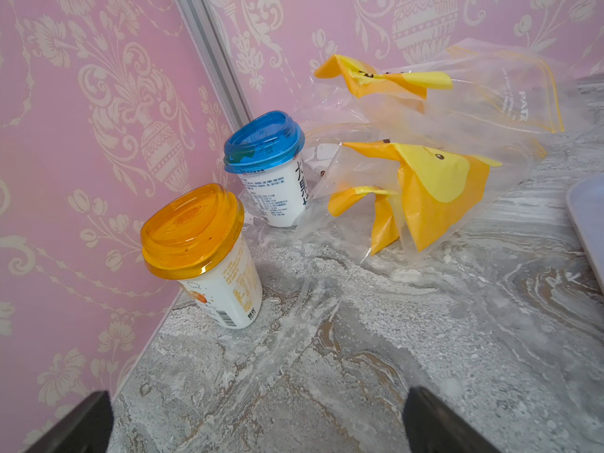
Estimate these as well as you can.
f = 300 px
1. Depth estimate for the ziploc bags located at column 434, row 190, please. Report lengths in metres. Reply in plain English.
Estimated at 0.254 m.
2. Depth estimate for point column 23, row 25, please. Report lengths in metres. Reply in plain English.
Estimated at 0.267 m.
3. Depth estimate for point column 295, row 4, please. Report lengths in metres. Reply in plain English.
Estimated at 0.475 m.
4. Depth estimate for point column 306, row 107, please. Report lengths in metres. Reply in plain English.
Estimated at 0.571 m.
